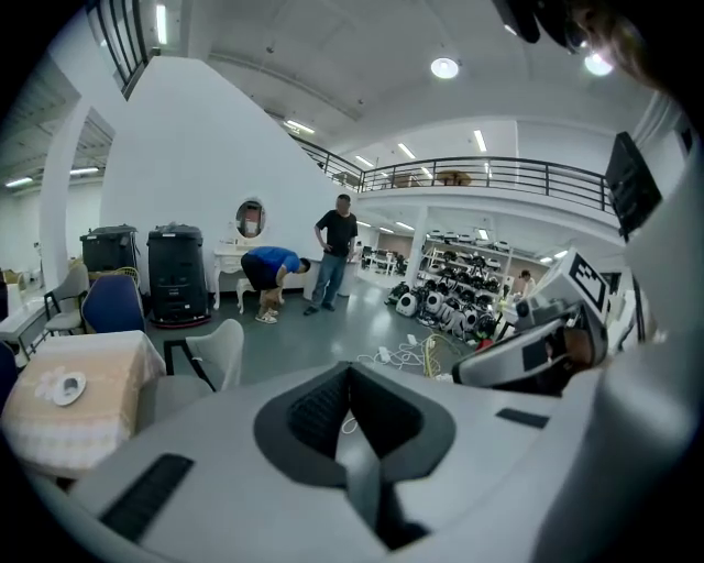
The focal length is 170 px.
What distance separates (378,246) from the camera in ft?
23.727

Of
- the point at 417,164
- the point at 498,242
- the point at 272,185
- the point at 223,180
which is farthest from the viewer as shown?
the point at 417,164

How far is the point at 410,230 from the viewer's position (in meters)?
6.144

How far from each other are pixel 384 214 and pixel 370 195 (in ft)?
3.469

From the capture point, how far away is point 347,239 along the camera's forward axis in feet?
7.706

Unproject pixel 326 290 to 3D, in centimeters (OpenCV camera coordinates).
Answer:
(-37.0, 16.3, 266.9)

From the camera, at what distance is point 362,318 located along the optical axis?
251.7 cm

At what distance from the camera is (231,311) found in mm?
1895

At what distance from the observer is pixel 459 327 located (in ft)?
7.570

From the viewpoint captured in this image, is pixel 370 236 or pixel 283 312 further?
pixel 370 236

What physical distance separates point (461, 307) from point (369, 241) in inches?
186.43

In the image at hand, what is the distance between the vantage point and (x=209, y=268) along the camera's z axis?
75.12 inches

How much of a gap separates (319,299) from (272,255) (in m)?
1.064

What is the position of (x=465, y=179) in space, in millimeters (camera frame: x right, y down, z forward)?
(2780, -2412, 3089)

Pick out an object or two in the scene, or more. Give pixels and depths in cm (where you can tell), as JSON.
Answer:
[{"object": "table", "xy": [77, 400]}, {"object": "grey chair", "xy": [208, 353], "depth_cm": 55.7}]

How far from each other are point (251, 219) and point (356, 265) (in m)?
2.079

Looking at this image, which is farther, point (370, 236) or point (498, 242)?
point (370, 236)

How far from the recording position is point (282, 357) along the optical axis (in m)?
1.393
